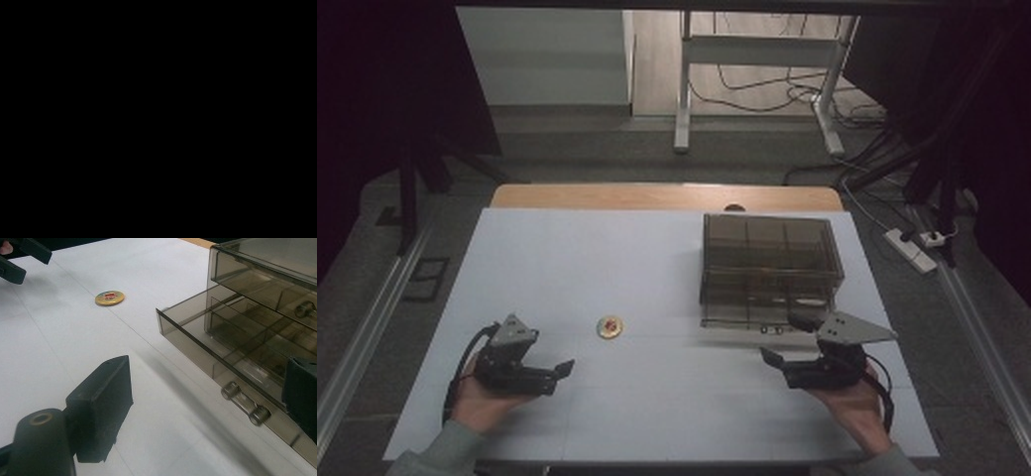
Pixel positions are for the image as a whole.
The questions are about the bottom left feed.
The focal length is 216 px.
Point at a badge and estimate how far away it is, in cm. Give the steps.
Location: (110, 297)
Endpoints: (95, 298), (124, 298)
Size in pixels = 124 − 95 = 29 px
Real size ≈ 4.4 cm
Distance from the camera = focal length × real size ÷ size in pixels = 216 × 4.4 ÷ 29 = 32.8 cm
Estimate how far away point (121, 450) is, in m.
0.169
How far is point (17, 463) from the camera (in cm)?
4.8
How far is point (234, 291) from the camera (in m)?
0.212
